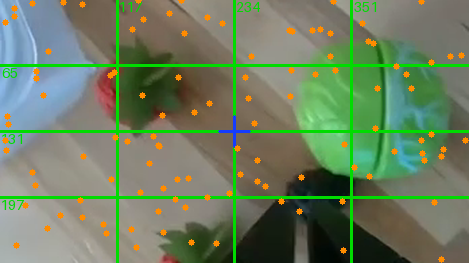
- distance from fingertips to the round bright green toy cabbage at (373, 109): 47mm
